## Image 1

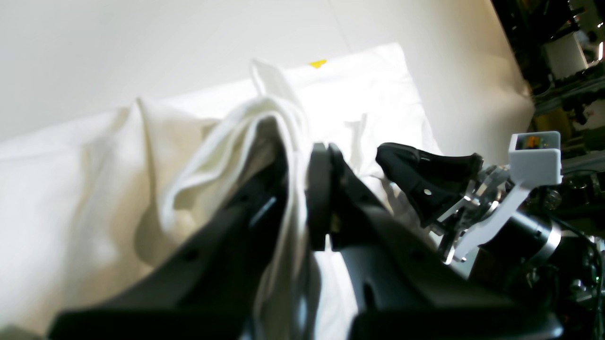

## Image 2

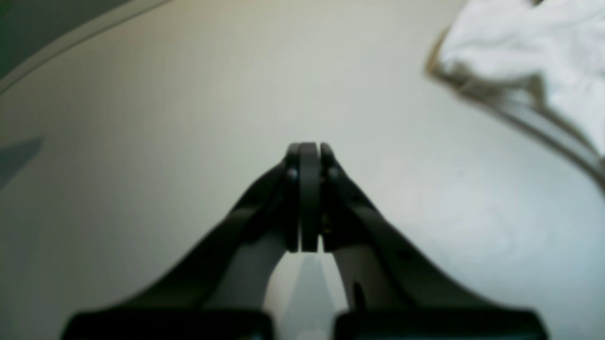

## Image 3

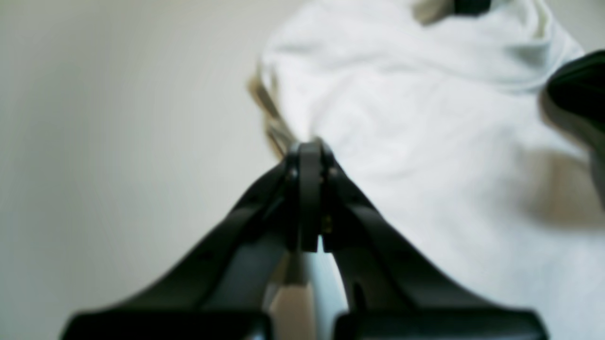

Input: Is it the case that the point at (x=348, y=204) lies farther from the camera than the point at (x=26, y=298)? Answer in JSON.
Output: {"answer": false}
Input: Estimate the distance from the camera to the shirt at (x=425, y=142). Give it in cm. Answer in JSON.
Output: {"answer_cm": 16.5}
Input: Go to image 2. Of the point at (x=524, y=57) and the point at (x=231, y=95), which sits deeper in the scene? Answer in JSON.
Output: {"answer": "point at (x=231, y=95)"}
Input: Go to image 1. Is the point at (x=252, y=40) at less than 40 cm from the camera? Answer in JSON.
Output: {"answer": true}
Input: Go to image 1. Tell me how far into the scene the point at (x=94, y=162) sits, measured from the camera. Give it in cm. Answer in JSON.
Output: {"answer_cm": 14.0}
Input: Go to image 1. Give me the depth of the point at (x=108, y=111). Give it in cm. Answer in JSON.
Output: {"answer_cm": 14.9}
